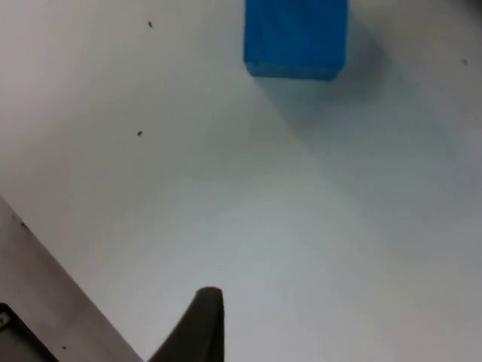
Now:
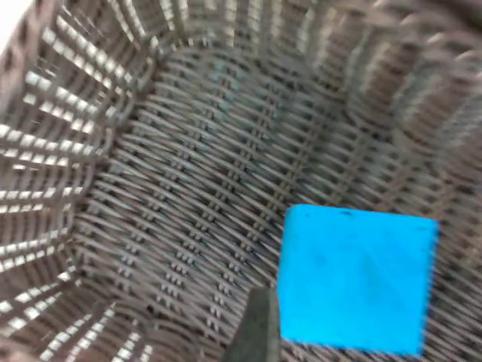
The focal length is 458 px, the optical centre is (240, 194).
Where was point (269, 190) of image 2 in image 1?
out of view
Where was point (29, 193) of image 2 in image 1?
out of view
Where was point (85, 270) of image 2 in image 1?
out of view
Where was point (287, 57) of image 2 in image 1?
out of view
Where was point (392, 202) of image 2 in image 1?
out of view
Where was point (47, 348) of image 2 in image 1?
out of view
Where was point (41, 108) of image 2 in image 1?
out of view
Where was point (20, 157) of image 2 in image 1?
out of view
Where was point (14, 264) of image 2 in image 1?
out of view
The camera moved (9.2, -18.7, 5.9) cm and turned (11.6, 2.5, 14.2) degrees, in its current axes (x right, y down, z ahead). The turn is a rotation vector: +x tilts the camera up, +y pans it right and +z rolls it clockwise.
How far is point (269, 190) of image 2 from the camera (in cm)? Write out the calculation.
In image 1: out of view, so can't triangulate
Depth ~ 21.1 cm
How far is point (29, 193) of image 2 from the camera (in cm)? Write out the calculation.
In image 1: out of view, so can't triangulate
Depth ~ 19.5 cm
